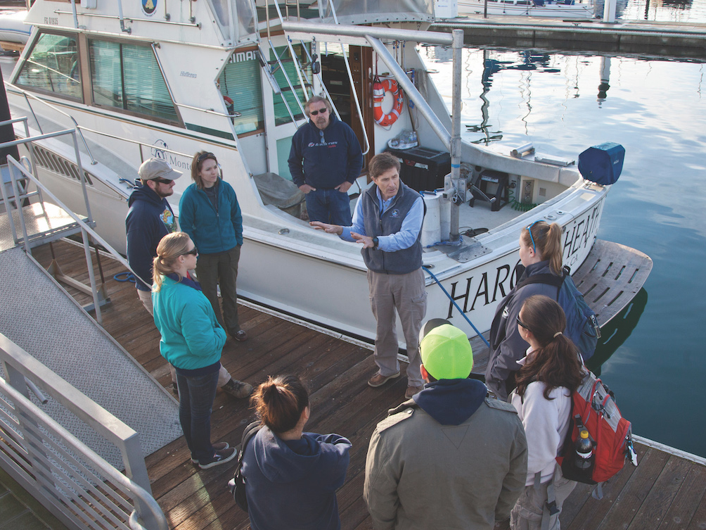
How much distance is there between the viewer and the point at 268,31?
599 cm

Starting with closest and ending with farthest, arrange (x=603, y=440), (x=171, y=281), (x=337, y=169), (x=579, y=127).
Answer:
(x=603, y=440)
(x=171, y=281)
(x=337, y=169)
(x=579, y=127)

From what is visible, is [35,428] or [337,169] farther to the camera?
[337,169]

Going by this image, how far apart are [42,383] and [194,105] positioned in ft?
13.9

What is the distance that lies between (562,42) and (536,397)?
1055 inches

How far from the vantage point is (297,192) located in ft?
21.5

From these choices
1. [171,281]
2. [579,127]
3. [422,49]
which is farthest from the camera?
[422,49]

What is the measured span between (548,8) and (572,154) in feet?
67.9

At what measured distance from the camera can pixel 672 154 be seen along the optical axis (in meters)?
13.4

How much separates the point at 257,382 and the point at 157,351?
95 centimetres

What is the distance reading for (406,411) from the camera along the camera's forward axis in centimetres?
213

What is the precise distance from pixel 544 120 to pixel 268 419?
1626 centimetres

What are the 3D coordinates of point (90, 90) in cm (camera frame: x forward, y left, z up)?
(743, 288, 192)

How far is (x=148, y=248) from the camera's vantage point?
14.3 ft

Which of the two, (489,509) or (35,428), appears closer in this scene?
(489,509)

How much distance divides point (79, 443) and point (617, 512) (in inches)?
110

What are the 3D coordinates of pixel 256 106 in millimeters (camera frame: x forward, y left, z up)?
(6635, 959, 1582)

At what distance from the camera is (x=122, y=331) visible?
5664 millimetres

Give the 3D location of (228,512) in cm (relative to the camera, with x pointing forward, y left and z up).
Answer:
(365, 69, -138)

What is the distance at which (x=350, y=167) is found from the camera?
19.1ft

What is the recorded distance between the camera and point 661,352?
23.1ft

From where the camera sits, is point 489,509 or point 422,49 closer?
point 489,509

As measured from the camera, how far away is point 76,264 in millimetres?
6919
